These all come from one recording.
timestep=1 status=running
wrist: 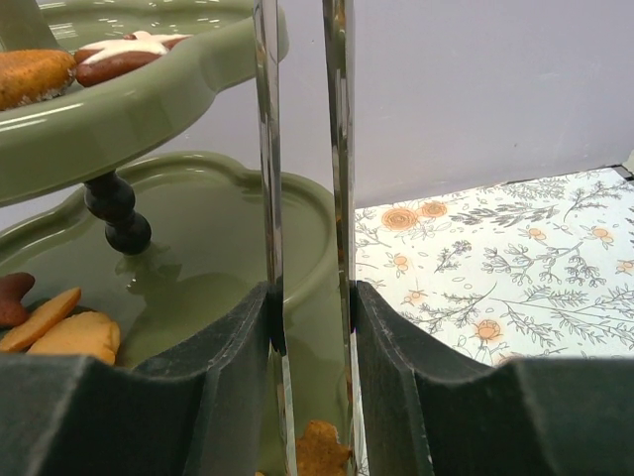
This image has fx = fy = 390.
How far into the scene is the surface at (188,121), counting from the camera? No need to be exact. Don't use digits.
one hundred eleven millimetres
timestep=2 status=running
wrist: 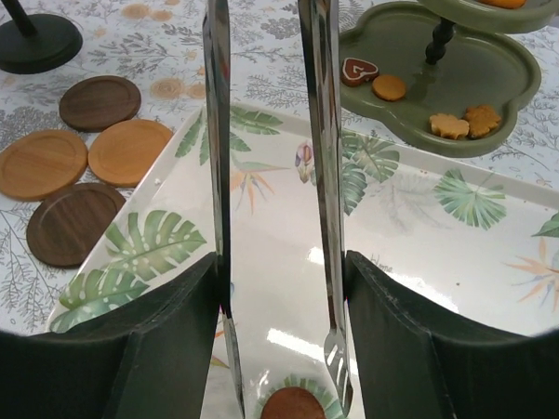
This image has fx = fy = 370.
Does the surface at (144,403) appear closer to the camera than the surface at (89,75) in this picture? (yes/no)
yes
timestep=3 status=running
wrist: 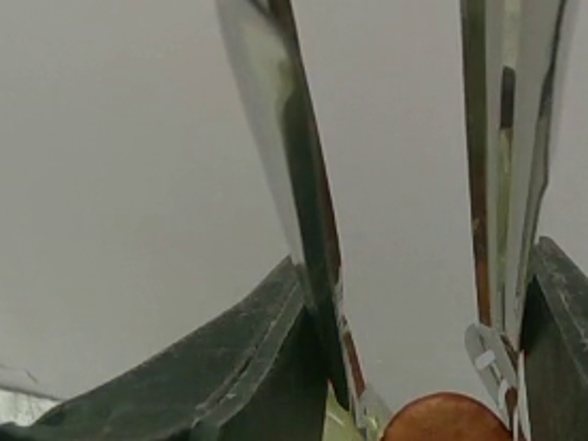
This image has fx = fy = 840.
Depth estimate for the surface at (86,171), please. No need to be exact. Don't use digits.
four hundred seventy-two millimetres
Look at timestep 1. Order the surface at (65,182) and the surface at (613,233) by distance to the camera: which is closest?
the surface at (65,182)
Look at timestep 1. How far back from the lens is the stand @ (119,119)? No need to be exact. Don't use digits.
ninety-four millimetres
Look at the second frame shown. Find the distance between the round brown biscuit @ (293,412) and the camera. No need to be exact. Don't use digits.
two hundred forty-five millimetres
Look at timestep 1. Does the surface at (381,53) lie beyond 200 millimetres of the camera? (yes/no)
yes
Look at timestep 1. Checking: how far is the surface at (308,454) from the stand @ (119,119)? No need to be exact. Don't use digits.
two hundred twenty-six millimetres
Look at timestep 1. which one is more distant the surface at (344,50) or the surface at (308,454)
the surface at (308,454)
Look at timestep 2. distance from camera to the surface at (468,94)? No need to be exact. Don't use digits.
four hundred forty-three millimetres
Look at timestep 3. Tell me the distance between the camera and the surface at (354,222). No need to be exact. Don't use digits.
four hundred thirty millimetres
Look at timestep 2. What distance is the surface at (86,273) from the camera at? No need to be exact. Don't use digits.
two hundred ninety-nine millimetres
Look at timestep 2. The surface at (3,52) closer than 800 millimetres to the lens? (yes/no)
yes
